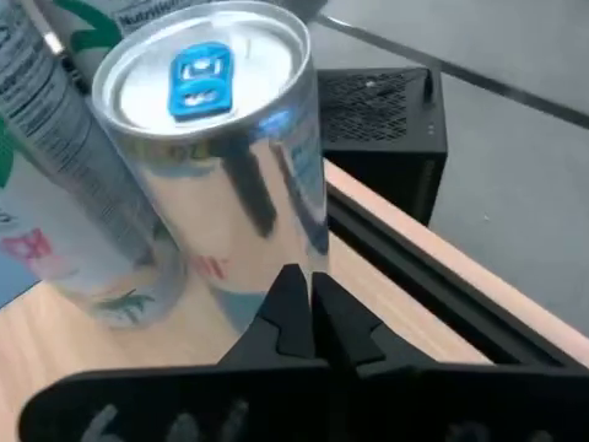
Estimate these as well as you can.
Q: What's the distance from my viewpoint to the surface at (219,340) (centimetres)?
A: About 19.1 centimetres from the camera.
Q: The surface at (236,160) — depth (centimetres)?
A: It's 9.3 centimetres away.
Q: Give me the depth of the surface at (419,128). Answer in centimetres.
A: Estimated at 70.7 centimetres.
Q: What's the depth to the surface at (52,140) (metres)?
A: 0.115 metres, roughly.
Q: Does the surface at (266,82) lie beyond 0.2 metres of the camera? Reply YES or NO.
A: NO
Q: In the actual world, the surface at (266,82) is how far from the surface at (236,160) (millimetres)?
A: Somewhere around 19 millimetres.
